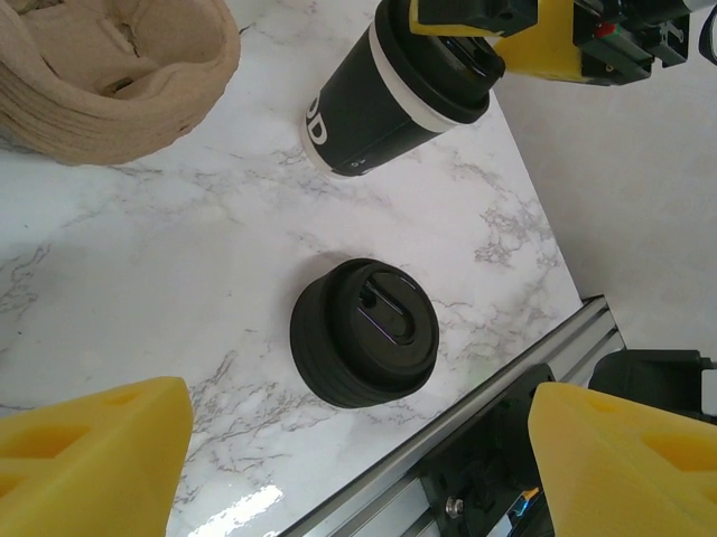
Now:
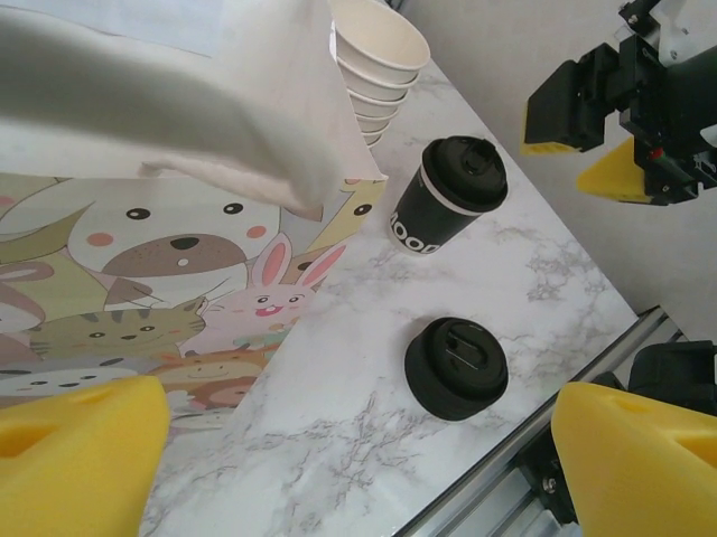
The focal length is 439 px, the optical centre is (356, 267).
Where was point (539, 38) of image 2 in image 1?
out of view
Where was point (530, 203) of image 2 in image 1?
[499, 143]
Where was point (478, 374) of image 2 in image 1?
[397, 351]
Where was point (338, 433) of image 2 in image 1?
hidden
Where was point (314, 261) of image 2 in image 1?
moved
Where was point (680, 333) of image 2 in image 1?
[616, 329]
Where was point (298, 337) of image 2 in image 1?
[117, 242]
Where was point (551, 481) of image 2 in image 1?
[458, 503]
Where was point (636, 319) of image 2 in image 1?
[580, 306]
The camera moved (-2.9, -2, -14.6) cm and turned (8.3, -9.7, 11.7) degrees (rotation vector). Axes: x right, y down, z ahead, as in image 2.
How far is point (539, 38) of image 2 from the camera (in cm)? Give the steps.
In image 1: out of view, so can't triangulate
Depth by eye ≈ 67.4 cm
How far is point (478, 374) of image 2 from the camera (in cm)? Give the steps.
In image 1: (397, 351)
Lens distortion: small
Without the rotation = (397, 351) rotated by (-8.3, 9.7, -11.7) degrees = (501, 404)
Shift in y = 404 − 374 = 30 px
Pixels from centre = 404 − 267 = 137 px
Depth = (focal length × move down − pixels from centre × move ahead) / shift = (439 × (-2) − 137 × (-14.6)) / 30 = (-878 − (-2000.2)) / 30 = 1122.2 / 30 = 37.4 cm
